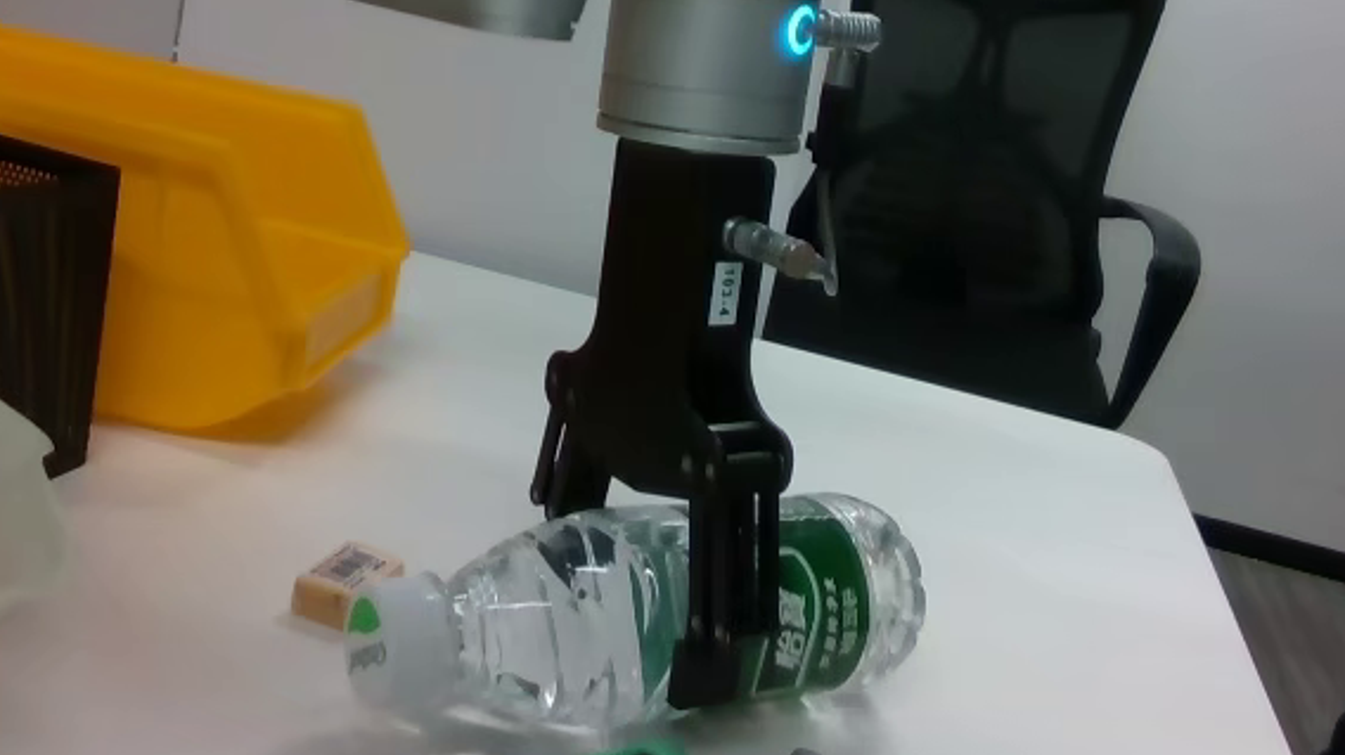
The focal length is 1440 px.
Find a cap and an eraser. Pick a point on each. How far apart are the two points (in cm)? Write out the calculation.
Cap: pixel (401, 635), depth ≈ 37.2 cm
Eraser: pixel (327, 590), depth ≈ 43.4 cm
Difference across the image ≈ 3.1 cm
Depth difference = 43.4 - 37.2 = 6.2 cm
Total distance = √(difference across the image² + depth difference²) = √(3.1² + 6.2²) = 6.9 cm
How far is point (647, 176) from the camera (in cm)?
37.5
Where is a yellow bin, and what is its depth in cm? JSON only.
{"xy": [259, 233], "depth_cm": 52.1}
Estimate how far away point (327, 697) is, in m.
0.401
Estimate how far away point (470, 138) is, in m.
0.893
